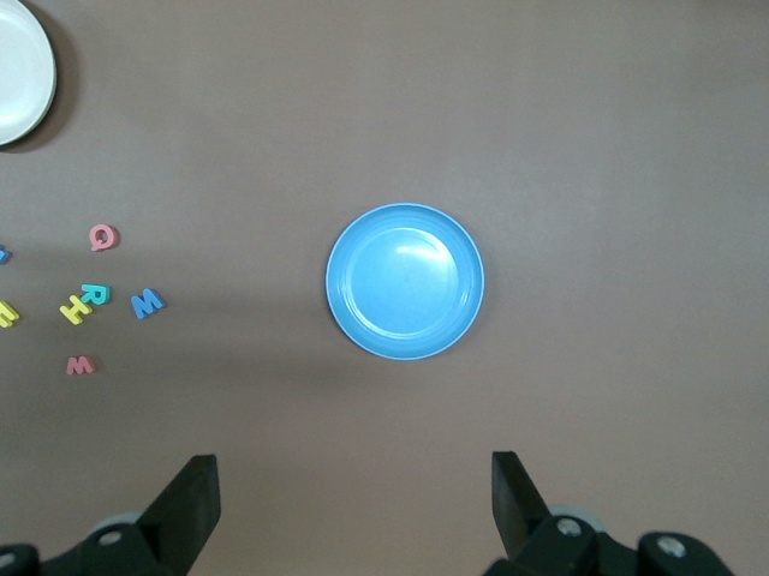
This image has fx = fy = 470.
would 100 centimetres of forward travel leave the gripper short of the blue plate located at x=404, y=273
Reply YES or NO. NO
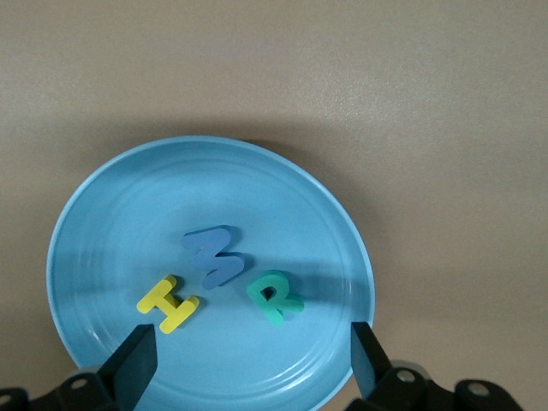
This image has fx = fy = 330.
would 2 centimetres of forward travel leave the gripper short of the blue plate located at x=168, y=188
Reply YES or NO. YES
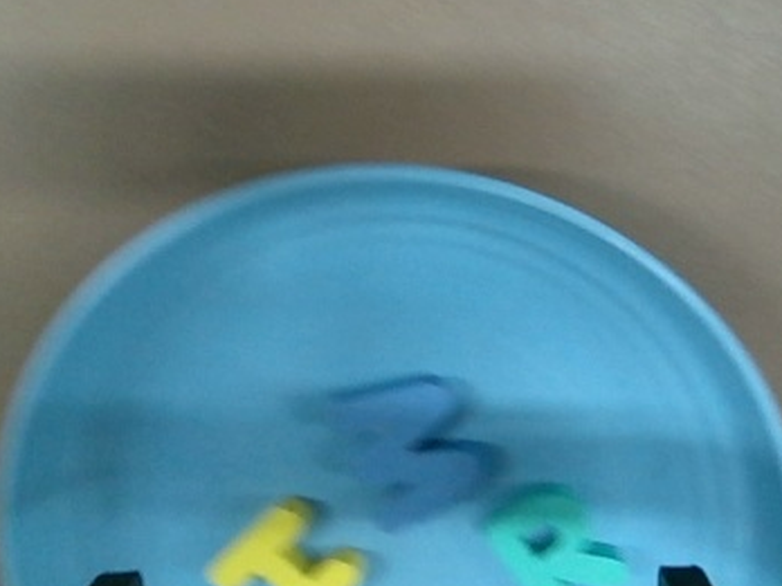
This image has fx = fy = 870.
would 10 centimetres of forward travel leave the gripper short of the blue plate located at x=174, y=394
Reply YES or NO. NO
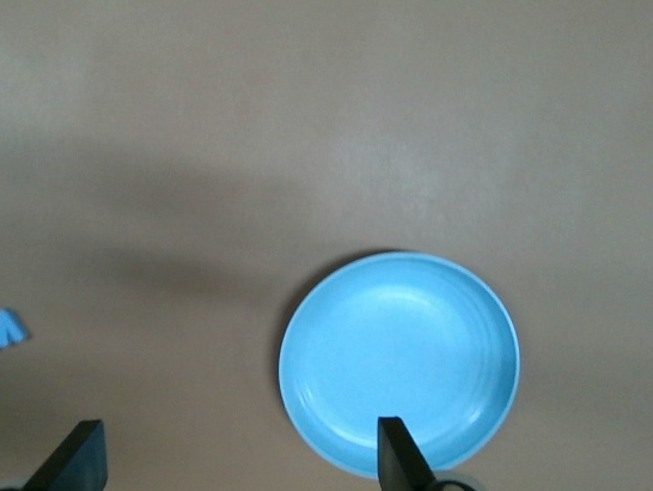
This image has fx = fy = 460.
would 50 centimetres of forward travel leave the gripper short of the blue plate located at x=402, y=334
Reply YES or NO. NO
